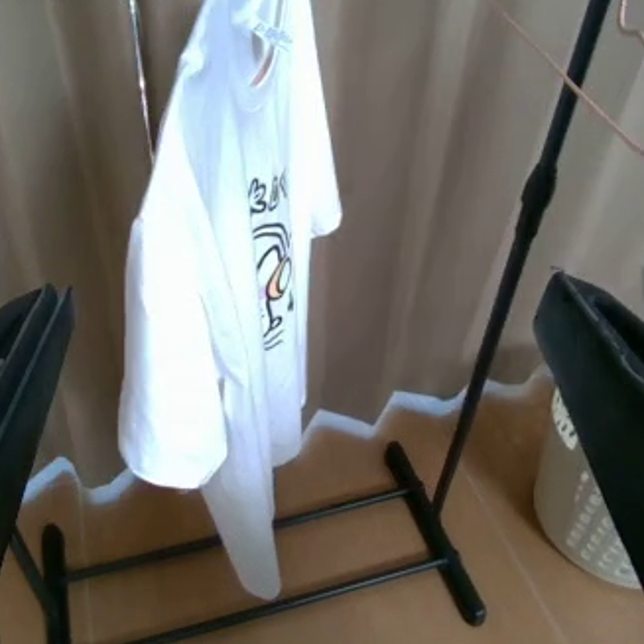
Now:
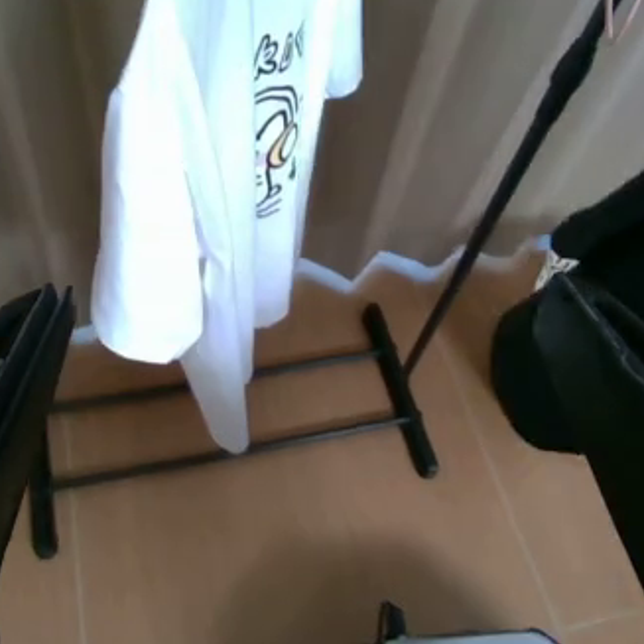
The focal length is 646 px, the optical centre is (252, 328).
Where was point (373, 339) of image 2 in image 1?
[398, 478]
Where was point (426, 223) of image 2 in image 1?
[436, 354]
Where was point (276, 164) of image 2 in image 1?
[275, 296]
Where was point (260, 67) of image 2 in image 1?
[253, 207]
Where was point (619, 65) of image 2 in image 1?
[590, 194]
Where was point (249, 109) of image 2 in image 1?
[248, 242]
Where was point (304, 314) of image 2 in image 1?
[325, 461]
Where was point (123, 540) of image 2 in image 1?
out of view
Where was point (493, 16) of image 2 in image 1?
[465, 162]
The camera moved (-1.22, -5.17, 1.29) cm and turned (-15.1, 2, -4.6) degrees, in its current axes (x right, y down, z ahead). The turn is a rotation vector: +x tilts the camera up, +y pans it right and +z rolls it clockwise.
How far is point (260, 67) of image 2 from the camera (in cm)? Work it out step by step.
Match in image 1: (253, 207)
Lens distortion: small
With the camera's turn undone = (253, 207) rotated by (15.1, -2, 4.6) degrees = (247, 17)
Parallax in y = 17 − 67 = -50 px
Pixels from centre = 17 − 328 = -311 px
Depth = (focal length × move down − pixels from centre × move ahead) ÷ parallax = (646 × (-5.17) − (-311) × 1.29) ÷ (-50) = (-3339.82 − (-401.19)) ÷ (-50) = -2938.63 ÷ (-50) = 58.8 cm
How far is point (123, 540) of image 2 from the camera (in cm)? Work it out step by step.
Match in image 1: out of view, so can't triangulate
Estimated depth ≈ 119.3 cm
